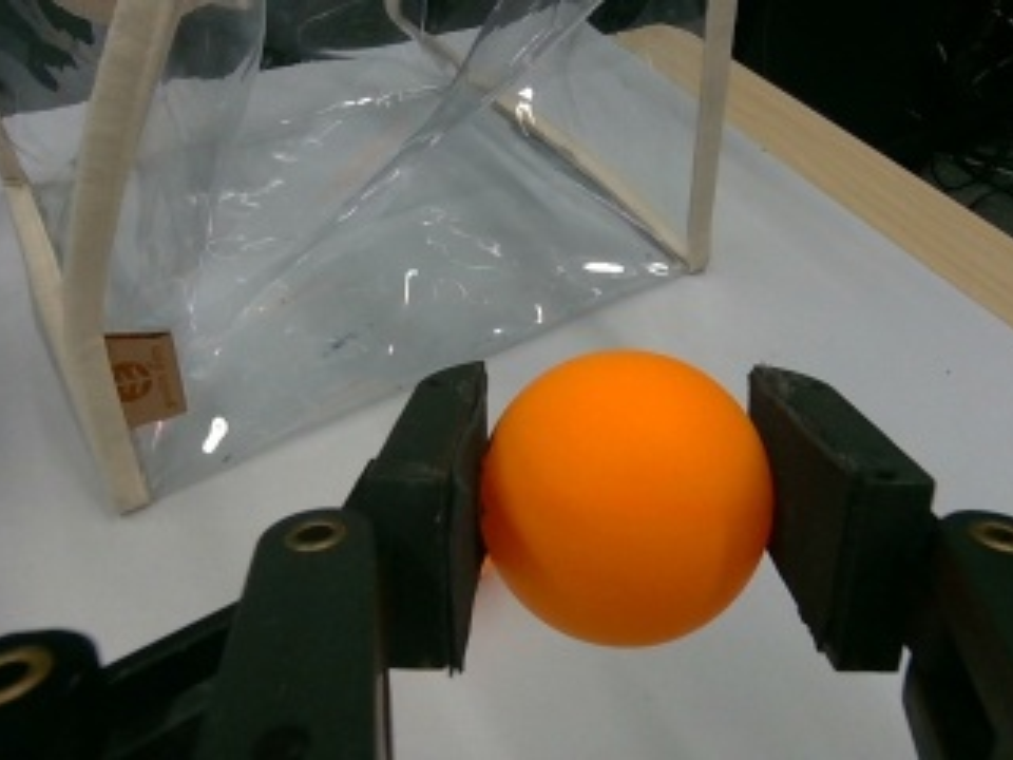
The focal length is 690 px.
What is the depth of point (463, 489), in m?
0.075
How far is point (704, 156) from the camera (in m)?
0.280
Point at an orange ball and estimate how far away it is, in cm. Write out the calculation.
Location: (625, 495)
Opposite edges: (522, 394), (730, 602)
Size in the image = sqrt((730 - 522)^2 + (602 - 394)^2) = 294 px
Actual size: about 3.5 cm
Distance from the camera = focal length * actual size / size in the image = 690 * 3.5 / 294 = 8.2 cm
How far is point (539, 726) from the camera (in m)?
0.187
